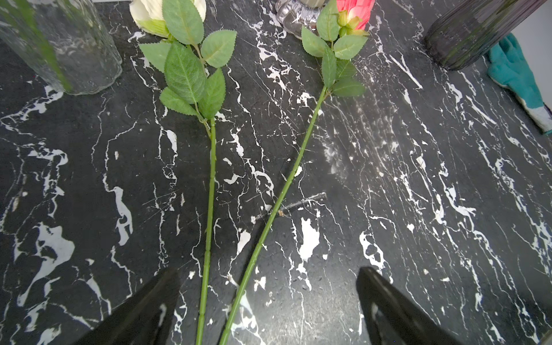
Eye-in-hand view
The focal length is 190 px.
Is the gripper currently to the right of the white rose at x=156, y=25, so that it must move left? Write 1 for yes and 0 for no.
1
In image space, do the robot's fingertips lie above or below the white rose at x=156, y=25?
Below.
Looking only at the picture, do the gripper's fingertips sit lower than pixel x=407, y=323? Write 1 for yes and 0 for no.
0.
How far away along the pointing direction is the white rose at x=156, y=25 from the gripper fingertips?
Approximately 205 mm.
